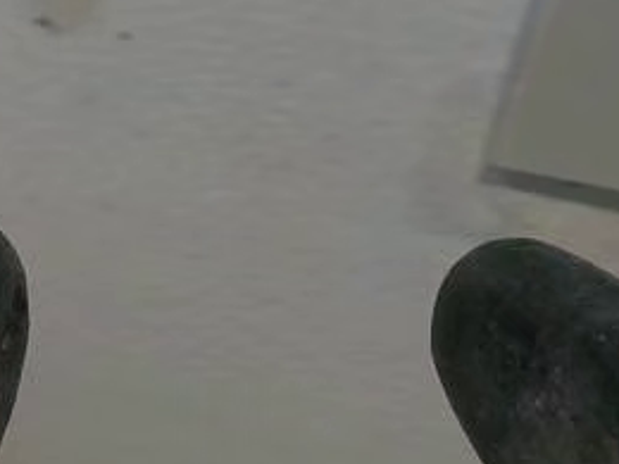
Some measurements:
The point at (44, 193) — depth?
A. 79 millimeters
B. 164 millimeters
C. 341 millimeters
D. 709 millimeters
C
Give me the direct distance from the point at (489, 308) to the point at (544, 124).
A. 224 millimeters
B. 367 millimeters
A
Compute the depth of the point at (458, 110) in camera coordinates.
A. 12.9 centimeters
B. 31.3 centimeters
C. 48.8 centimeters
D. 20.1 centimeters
B
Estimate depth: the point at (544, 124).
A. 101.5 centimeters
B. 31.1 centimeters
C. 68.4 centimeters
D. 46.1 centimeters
B
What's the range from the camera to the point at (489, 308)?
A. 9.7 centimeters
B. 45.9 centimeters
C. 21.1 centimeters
A
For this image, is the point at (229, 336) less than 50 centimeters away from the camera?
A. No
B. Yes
B
